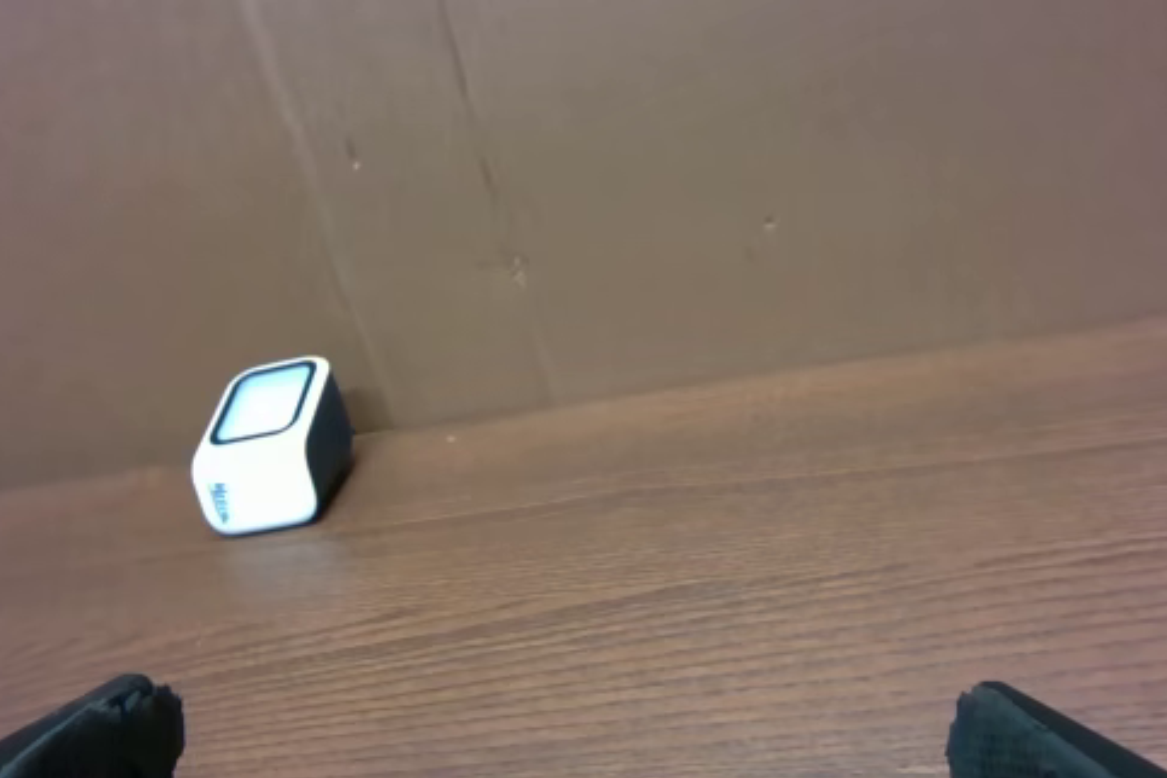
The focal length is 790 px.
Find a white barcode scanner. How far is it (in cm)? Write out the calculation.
Location: (274, 455)
Edges: (194, 460), (351, 432)
Span in the image = sqrt((351 - 194)^2 + (460 - 432)^2) = 159 px
Real span: about 11.6 cm
Distance from the camera = focal length * real span / span in the image = 790 * 11.6 / 159 = 57.6 cm
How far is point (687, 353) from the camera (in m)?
0.622
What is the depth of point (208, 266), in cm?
65.9
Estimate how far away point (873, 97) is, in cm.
51.6
